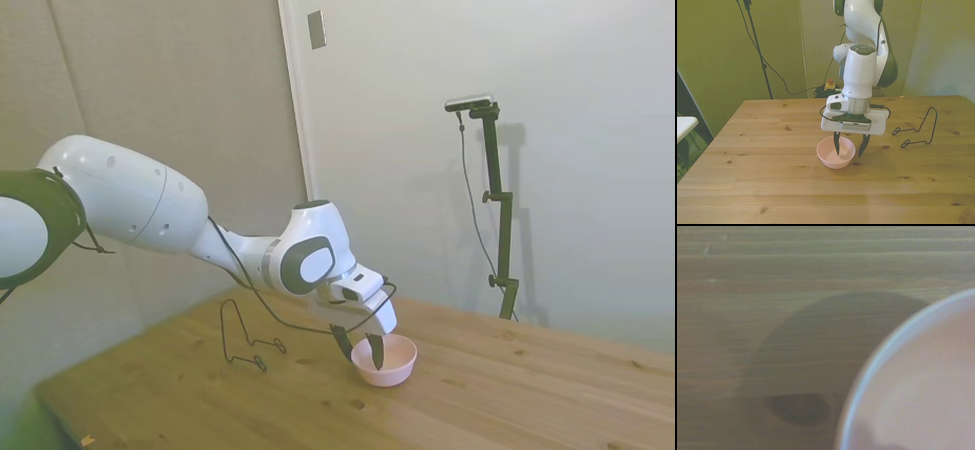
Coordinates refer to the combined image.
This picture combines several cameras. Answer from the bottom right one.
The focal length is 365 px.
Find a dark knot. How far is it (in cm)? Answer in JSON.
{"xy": [798, 408], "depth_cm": 17.5}
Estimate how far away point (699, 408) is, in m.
0.17
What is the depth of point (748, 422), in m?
0.17
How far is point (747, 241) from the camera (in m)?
0.19
